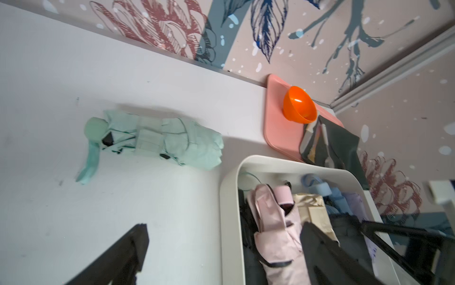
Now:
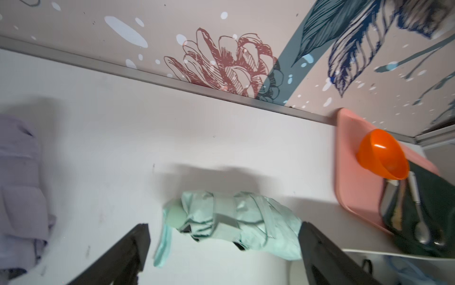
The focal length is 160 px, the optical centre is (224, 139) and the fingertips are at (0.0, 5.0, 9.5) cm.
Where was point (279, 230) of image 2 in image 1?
[201, 138]
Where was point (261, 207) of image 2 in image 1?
[185, 124]
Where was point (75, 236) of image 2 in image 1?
out of view
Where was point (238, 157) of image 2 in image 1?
[173, 101]
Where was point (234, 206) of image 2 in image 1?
[159, 122]
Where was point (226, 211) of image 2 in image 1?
[151, 125]
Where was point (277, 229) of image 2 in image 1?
[199, 137]
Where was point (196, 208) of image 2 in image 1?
[119, 119]
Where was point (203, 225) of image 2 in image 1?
[126, 134]
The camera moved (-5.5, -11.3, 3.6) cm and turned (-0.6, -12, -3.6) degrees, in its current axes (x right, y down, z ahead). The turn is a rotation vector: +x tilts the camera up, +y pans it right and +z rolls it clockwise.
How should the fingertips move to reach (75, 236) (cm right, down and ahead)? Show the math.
Match in image 1: out of view, so can't triangulate
Estimated depth ≈ 19.6 cm
Right of the camera ≈ -18.4 cm
Down from the camera ≈ 11.2 cm
From the fingertips = (right, down, depth) − fingertips = (-18.4, 11.2, 19.6) − (0.0, 5.0, 9.5) = (-18.4, 6.2, 10.1) cm
Is that point where the fingertips would close? no
